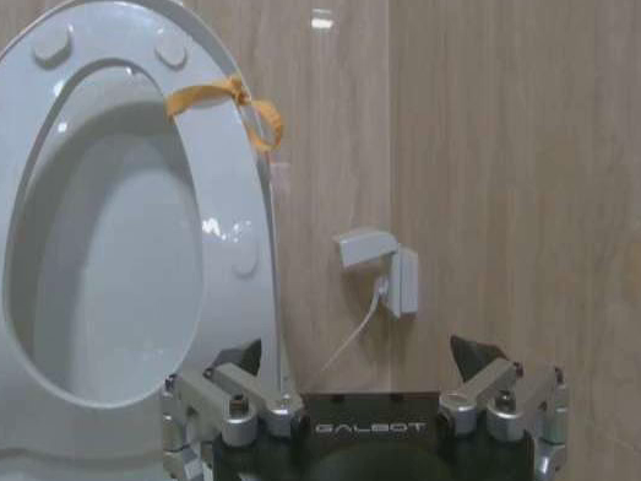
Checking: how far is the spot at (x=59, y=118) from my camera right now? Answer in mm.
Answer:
Close to 482 millimetres.
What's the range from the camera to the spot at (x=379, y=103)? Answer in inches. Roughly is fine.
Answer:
I'd say 34 inches.
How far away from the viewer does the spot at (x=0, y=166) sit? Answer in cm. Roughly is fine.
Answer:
45 centimetres.
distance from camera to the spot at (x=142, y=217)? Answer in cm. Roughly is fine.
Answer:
55 centimetres, roughly.
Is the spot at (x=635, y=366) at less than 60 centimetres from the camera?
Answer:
yep
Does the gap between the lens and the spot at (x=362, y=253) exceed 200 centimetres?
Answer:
nope
